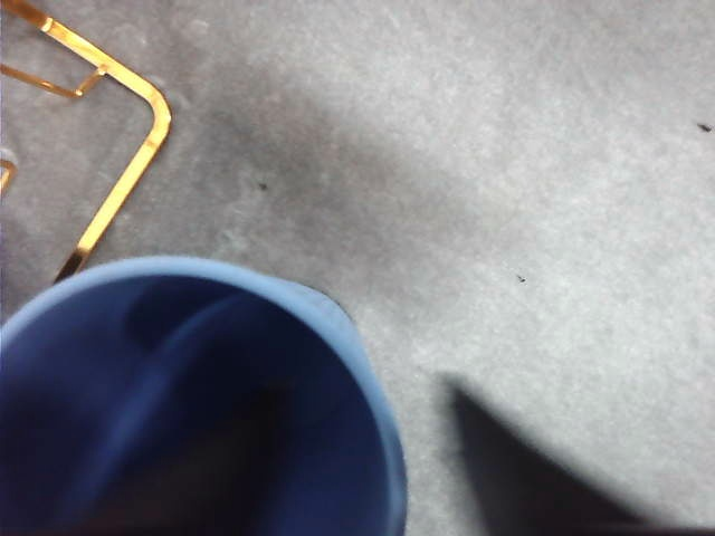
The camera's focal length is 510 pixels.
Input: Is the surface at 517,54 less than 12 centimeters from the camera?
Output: Nope
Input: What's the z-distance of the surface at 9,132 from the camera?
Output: Roughly 20.1 centimeters from the viewpoint.
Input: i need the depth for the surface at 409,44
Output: Depth: 19.3 centimeters.
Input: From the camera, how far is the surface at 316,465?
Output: Somewhere near 13.3 centimeters.
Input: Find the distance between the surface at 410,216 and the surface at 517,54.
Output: Roughly 7.2 centimeters in a straight line.
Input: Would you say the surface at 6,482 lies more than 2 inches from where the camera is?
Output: Yep
